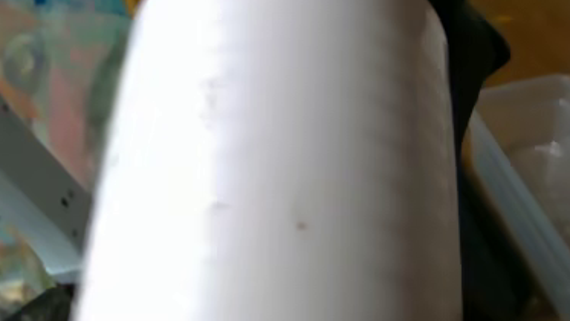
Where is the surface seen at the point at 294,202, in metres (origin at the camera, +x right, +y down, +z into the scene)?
(0.001, 0.006, 0.070)

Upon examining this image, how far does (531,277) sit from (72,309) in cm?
52.4

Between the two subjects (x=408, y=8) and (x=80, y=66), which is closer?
(x=408, y=8)

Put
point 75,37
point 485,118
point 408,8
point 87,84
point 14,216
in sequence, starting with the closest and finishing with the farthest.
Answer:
point 408,8 → point 14,216 → point 485,118 → point 75,37 → point 87,84

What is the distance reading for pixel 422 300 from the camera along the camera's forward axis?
0.073 metres

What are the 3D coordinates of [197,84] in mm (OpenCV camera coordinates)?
(-14, -12, 79)

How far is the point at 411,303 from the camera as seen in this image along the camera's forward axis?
0.071 meters

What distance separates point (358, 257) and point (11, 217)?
0.389 metres

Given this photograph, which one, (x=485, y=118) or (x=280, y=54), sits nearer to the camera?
(x=280, y=54)

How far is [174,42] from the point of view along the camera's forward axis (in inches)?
3.37

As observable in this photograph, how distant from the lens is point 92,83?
37.70 inches

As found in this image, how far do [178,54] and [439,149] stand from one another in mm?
48

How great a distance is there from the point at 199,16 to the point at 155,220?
37mm

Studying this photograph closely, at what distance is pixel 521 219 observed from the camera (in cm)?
51.3

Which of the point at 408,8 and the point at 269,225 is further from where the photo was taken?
the point at 408,8

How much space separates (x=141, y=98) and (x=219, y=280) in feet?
0.120

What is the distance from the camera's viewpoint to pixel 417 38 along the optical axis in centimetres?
9.1

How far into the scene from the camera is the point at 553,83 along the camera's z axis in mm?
611

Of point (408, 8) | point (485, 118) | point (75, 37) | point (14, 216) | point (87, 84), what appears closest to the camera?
point (408, 8)

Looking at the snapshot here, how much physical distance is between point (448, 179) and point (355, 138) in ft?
0.077

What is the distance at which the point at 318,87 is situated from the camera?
78mm

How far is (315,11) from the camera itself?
8.3cm

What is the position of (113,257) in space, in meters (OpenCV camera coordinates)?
(-0.026, 0.015, 0.075)
